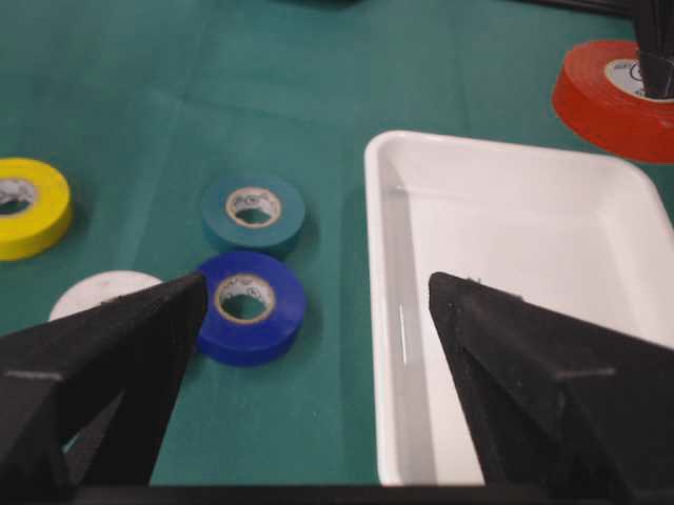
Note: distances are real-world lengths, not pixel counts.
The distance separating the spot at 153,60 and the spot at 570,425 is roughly 552 mm.
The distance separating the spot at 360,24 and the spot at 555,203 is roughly 269 mm.
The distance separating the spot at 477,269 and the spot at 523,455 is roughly 369 mm.
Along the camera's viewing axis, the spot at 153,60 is 570 mm out.
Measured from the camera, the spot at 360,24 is 660 mm away.
